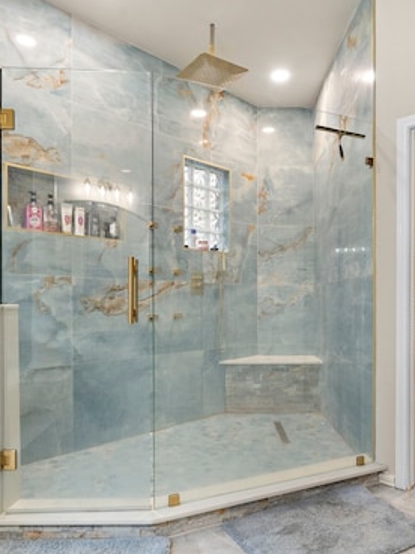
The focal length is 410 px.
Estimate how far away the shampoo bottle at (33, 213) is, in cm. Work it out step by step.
Edges: (34, 191), (34, 230)
Real span ~ 23.9 cm
Apparent span = 230 - 191 = 39 px
Depth = focal length * real span / apparent span = 410 * 23.9 / 39 = 251.3 cm
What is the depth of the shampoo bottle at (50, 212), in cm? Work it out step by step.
Edges: (50, 193), (51, 231)
Real span ~ 24.2 cm
Apparent span = sqrt((51 - 50)**2 + (231 - 193)**2) = 38 px
Depth = focal length * real span / apparent span = 410 * 24.2 / 38 = 261.1 cm
